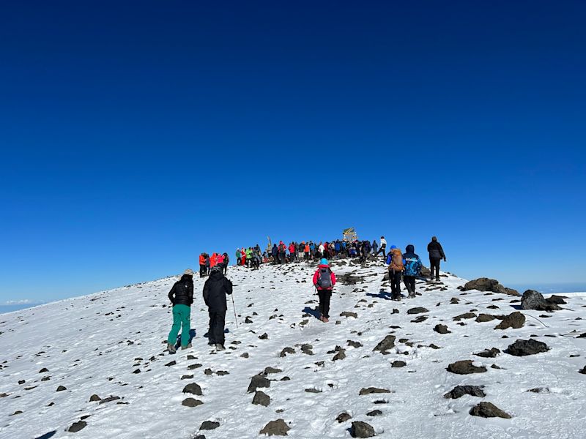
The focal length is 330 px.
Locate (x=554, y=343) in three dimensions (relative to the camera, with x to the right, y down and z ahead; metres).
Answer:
(6.36, 3.02, 8.06)

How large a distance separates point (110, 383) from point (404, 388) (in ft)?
30.2

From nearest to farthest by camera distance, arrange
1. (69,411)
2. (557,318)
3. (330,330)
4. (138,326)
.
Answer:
(69,411) < (557,318) < (330,330) < (138,326)

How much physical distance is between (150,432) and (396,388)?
5.33 metres

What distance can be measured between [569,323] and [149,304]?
2782 cm

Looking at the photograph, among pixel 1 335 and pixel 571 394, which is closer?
pixel 571 394

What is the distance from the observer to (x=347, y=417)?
6.31m

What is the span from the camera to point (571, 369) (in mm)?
6598

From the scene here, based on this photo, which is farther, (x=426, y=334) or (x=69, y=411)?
(x=426, y=334)

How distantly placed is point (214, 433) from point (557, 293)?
51.5 feet

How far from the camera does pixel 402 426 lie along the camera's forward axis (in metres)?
5.75

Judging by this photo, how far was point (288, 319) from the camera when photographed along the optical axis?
57.0 feet

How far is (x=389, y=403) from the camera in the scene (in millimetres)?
6648

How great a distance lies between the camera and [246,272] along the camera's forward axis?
40.6 meters

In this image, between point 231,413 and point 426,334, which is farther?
point 426,334

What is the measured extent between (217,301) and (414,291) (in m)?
11.4

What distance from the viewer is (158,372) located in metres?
10.8

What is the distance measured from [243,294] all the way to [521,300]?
1966cm

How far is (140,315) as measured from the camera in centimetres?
2447

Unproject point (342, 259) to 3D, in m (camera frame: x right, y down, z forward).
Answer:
(6.61, 5.34, 44.28)

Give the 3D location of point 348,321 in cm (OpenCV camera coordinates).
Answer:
(257, 474, 1537)

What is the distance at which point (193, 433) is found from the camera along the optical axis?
21.8 feet

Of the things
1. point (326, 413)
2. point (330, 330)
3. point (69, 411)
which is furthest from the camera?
point (330, 330)
